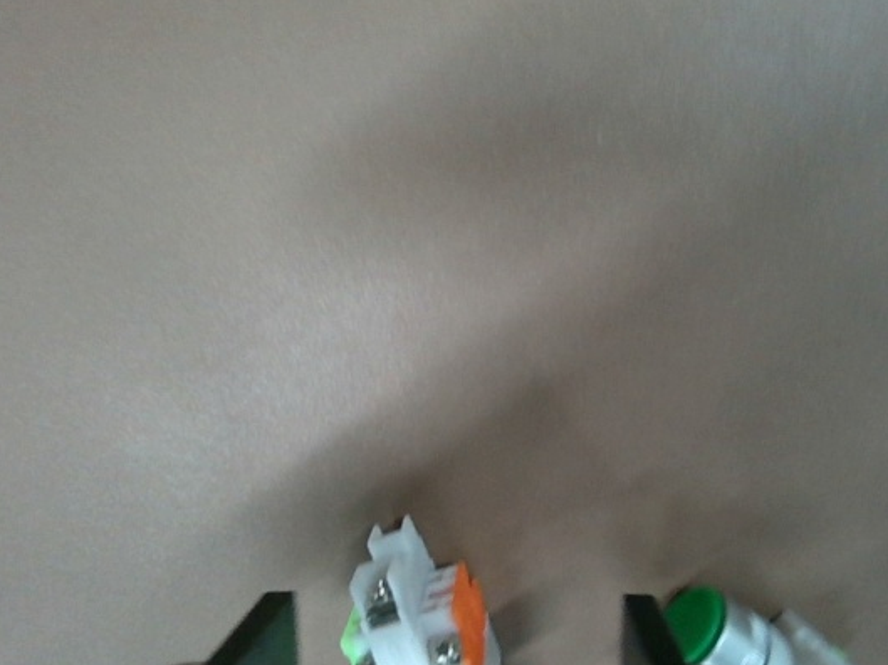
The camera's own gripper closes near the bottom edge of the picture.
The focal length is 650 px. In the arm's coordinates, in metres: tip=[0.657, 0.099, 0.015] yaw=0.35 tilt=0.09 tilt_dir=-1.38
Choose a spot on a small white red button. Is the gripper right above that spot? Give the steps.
Small white red button: at (420, 657)
Going straight down, the gripper lands at: (459, 639)
Offset right in the image ≈ -0.007 m
Offset up in the image ≈ 0.006 m (measured in the arm's xy plane; from this camera angle, the point appears below the landing spot)
Image right, in the arm's axes = (cos(yaw), sin(yaw)) = (cos(0.35), sin(0.35)) = (0.939, 0.343)
Image up, in the arm's axes = (-sin(yaw), cos(yaw)) = (-0.343, 0.939)
Move = offset right × image right + offset up × image up = -0.007 × (0.939, 0.343) + 0.006 × (-0.343, 0.939) = (-0.009, 0.003) m
Goal = tip + move = (0.657, 0.099) + (-0.009, 0.003) = (0.648, 0.102) m
Length of the move = √((-0.009)² + 0.003²) = 0.009 m
Lined up (within 0.02 m)? 0.009 < 0.02, so yes
